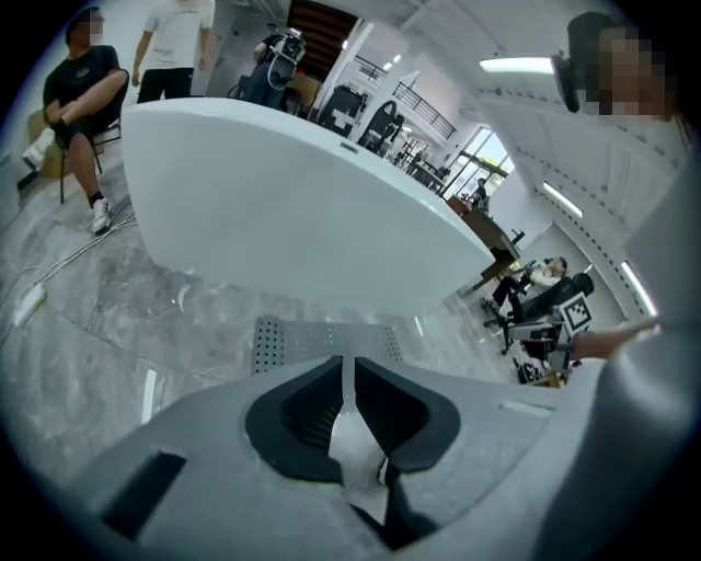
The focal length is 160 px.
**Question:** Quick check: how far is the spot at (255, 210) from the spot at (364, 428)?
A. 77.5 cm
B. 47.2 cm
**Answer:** A. 77.5 cm

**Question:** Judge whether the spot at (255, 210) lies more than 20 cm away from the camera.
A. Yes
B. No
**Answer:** A. Yes

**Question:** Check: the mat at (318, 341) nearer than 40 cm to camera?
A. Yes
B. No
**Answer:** B. No

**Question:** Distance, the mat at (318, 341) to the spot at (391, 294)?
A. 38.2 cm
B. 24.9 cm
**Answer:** A. 38.2 cm

